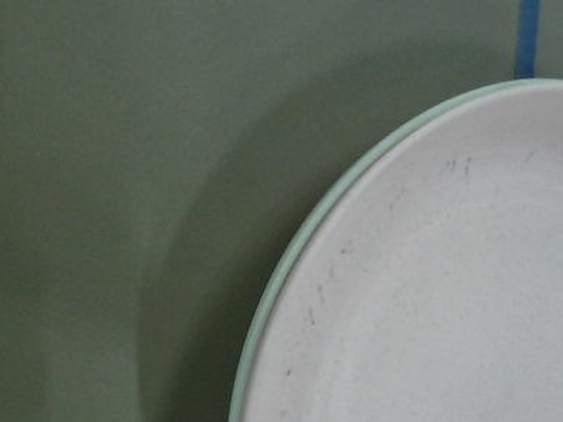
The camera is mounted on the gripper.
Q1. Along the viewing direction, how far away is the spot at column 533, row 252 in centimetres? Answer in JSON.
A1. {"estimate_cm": 24.2}

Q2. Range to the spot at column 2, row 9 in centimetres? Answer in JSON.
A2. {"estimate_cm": 17.8}

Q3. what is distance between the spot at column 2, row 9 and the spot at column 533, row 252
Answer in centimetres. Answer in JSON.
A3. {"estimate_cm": 19.1}

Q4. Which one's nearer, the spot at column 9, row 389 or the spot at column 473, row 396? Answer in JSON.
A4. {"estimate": "spot at column 9, row 389"}

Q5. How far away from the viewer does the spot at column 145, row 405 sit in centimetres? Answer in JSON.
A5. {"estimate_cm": 20.3}

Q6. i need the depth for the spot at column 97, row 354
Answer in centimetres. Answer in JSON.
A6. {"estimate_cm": 19.6}

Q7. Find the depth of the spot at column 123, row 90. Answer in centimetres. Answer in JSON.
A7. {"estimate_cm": 19.2}

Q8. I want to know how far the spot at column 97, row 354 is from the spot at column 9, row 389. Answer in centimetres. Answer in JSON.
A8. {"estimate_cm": 2.5}

